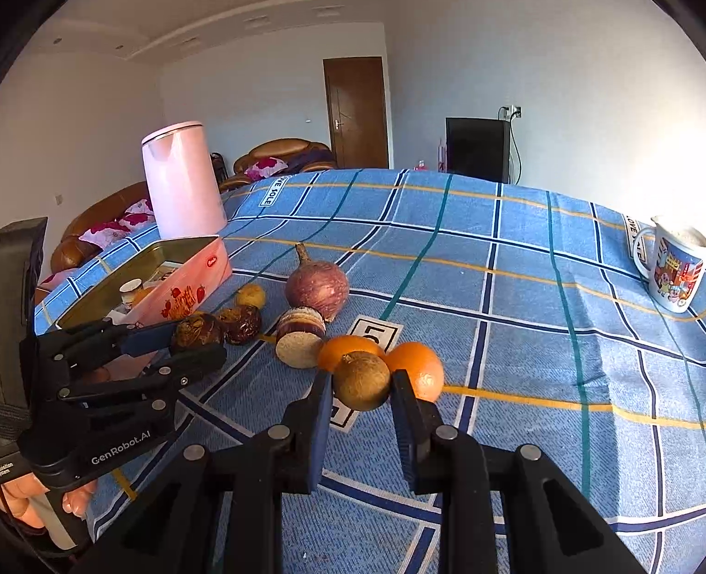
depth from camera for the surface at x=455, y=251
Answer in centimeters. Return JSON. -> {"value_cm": 32}
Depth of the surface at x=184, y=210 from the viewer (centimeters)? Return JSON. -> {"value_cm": 41}
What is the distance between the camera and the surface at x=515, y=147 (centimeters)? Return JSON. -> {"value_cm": 135}
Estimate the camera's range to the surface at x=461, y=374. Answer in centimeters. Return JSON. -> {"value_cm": 17}
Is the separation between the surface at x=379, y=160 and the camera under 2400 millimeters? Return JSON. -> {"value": false}
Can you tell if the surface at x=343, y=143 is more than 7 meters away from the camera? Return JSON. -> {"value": false}
